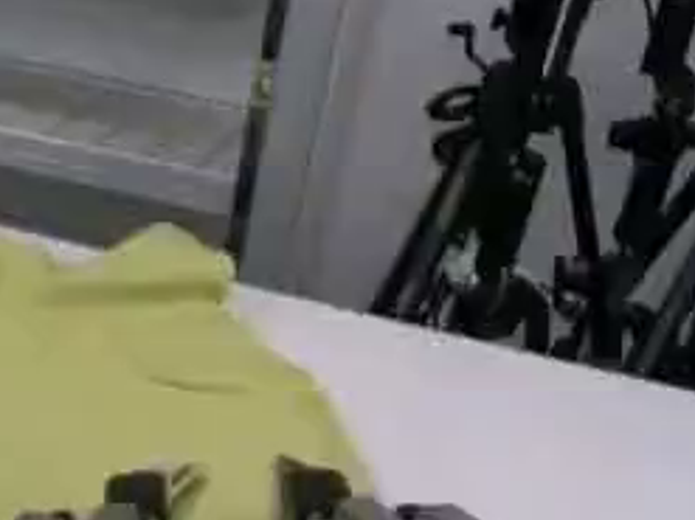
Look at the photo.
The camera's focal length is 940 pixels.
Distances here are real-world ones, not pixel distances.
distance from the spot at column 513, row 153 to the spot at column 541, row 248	0.5 m
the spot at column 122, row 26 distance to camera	1.3 m
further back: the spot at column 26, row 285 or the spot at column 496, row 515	The spot at column 26, row 285
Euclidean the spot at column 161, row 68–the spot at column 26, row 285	0.9 m
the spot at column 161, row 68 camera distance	1.3 m
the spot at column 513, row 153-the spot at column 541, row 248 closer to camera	The spot at column 513, row 153
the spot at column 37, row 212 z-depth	1.3 m
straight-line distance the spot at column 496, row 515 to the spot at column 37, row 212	1.1 m
